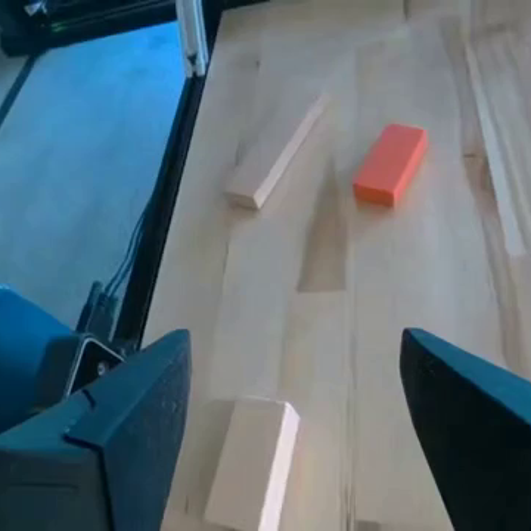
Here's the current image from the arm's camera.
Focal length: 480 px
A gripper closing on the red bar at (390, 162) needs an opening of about 3 cm.
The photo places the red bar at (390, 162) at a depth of 32 cm.
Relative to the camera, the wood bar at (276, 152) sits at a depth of 36 cm.
